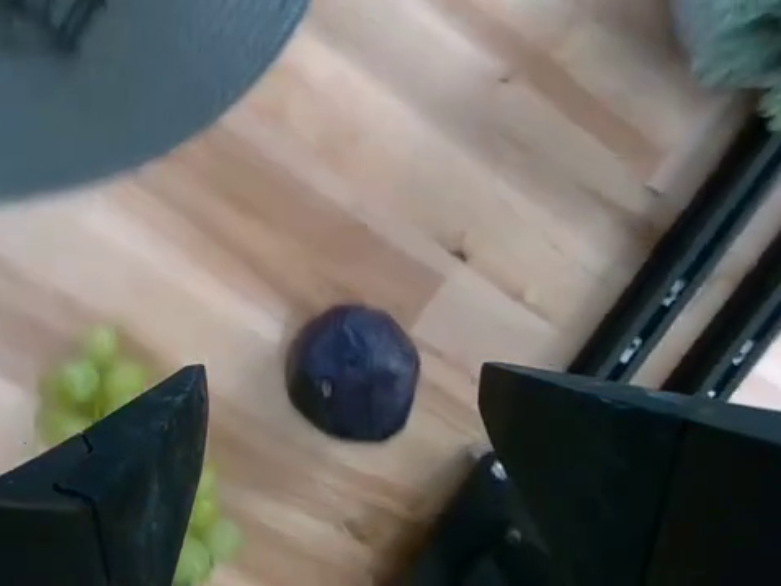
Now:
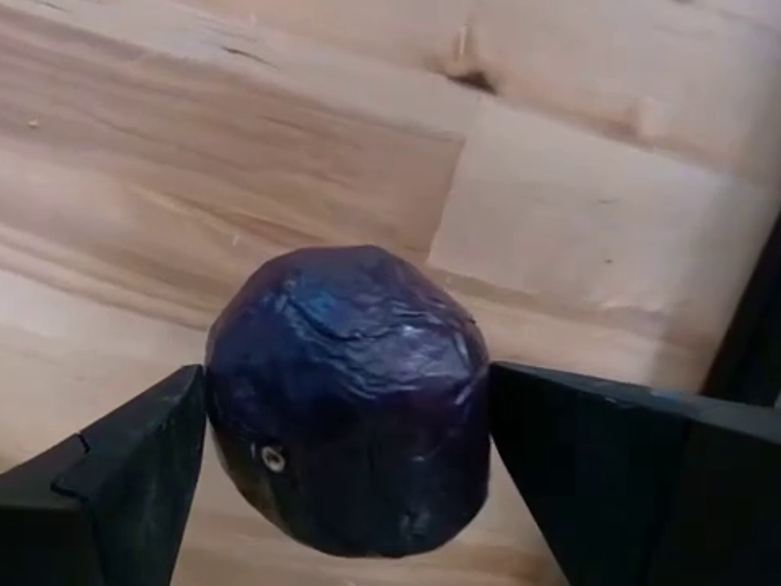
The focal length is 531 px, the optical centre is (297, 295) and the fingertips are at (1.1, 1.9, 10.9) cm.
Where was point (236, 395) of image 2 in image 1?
[316, 358]
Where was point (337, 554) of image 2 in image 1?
[342, 434]
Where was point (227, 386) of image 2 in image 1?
[314, 354]
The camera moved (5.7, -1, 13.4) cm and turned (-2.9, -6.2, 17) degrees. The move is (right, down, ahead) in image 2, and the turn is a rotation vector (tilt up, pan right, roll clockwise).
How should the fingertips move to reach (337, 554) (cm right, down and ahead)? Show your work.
Same point in image 1: (342, 434)
Lens distortion: small
With the camera's turn undone = (342, 434) rotated by (2.9, 6.2, -17) degrees = (434, 381)
Shift in y = 381 - 554 = -173 px
Pixels from centre = 381 - 295 = 86 px
Depth = (focal length * move down - pixels from centre * move ahead) / shift = (531 * (-1) - 86 * 13.4) / (-173) = (-531 - 1152.4) / (-173) = -1683.4 / (-173) = 9.7 cm
Right of the camera = (x - centre x) * depth / focal length = (337 - 297) * 9.7 / 531 = 0.7 cm
Down from the camera = (y - centre y) * depth / focal length = (554 - 295) * 9.7 / 531 = 4.7 cm
From the fingertips = (right, down, depth) - fingertips = (0.7, 4.7, 9.7) - (1.1, 1.9, 10.9) = (-0.4, 2.8, -1.2) cm
Between the fingers? no
